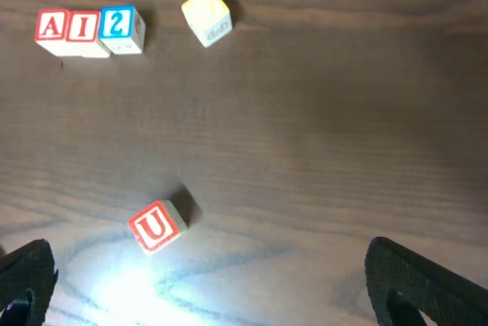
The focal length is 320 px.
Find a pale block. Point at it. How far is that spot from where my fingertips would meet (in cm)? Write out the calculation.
Where the fingertips would meet: at (204, 264), depth ≈ 9.5 cm
Pale block: at (123, 27), depth ≈ 26.9 cm
Forward = object depth − fingertip depth = 26.9 − 9.5 = 17.4 cm
Right of the fingertips ≈ -6.8 cm
Down from the fingertips ≈ -13.5 cm
Straight-line distance = √(forward² + right² + down²) = √(17.4² + (-6.8)² + (-13.5)²) = 23.0 cm
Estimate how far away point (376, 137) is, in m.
0.25
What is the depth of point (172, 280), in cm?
26.0
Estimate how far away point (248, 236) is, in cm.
25.6
